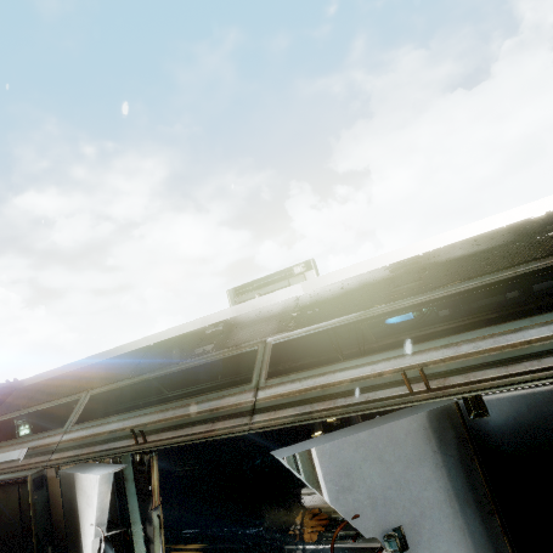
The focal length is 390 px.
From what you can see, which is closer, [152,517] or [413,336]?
[152,517]

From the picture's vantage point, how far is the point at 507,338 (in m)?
3.63

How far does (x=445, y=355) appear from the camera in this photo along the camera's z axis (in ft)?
12.5

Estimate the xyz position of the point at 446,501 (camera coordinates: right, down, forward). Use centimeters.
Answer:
(122, 164, 306)

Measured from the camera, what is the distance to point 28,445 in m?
6.29

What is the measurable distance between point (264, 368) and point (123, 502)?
7.70ft

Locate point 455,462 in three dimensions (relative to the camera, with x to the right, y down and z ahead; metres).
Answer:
(1.33, 1.40, 3.15)

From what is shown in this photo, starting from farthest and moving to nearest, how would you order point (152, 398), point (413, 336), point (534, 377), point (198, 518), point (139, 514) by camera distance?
point (152, 398), point (198, 518), point (413, 336), point (139, 514), point (534, 377)

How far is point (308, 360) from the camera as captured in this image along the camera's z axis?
445 inches

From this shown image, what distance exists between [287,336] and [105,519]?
2.83 m

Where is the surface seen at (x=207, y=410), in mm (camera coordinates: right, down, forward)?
(-873, 1645, 4817)

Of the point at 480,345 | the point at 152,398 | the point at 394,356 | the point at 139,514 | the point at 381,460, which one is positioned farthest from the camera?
the point at 152,398

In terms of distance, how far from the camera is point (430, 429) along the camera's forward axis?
3171mm

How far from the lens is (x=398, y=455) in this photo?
3.06 metres

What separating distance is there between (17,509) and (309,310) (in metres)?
5.11

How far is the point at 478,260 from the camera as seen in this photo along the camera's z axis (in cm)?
537

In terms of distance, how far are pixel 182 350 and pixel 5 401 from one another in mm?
6185

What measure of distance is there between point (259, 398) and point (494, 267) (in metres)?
3.31

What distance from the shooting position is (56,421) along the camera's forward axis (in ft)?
42.7

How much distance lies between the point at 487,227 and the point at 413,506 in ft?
14.4

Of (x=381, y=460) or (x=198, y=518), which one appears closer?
(x=381, y=460)

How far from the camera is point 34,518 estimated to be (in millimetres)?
5320
